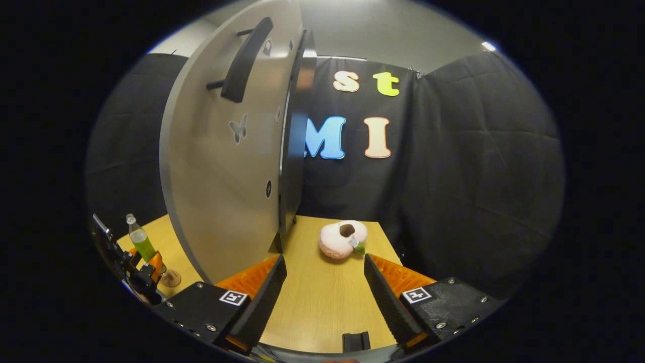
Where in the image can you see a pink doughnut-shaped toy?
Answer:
(342, 237)
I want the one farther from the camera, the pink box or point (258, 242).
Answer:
I don't see any pink box in this image.
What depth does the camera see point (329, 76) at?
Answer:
Approximately 88.5 cm
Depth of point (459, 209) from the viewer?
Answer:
Approximately 53.7 cm
